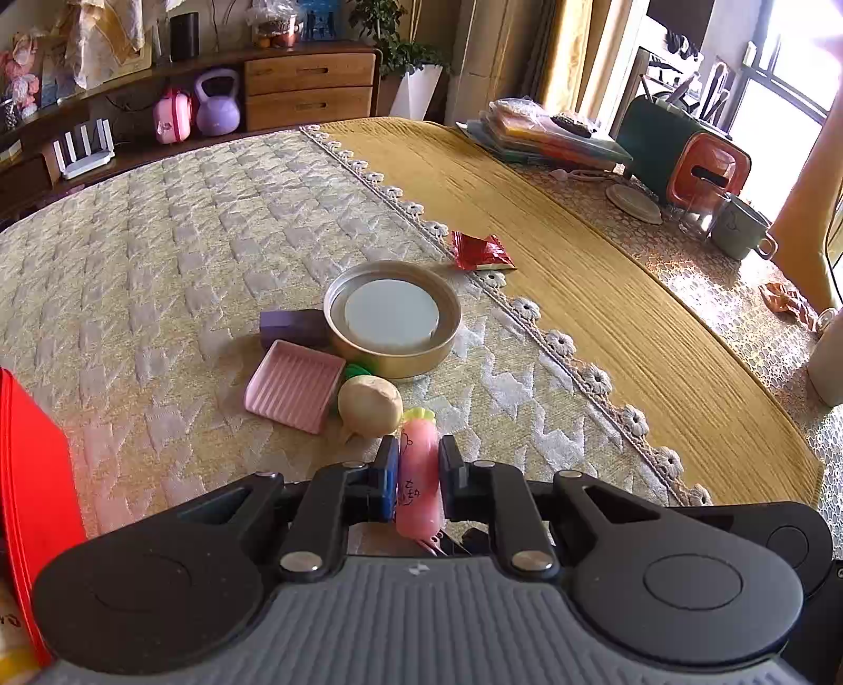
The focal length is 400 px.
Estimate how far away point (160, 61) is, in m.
1.002
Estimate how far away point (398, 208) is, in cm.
32.9
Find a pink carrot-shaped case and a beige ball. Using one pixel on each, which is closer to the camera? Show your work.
Pink carrot-shaped case: at (419, 475), depth ≈ 13.2 cm
Beige ball: at (369, 406), depth ≈ 17.6 cm
Compare the depths: 13.2 < 17.6
Answer: pink carrot-shaped case
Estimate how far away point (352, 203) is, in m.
0.329
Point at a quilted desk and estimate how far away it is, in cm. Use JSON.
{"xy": [158, 237], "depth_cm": 27.0}
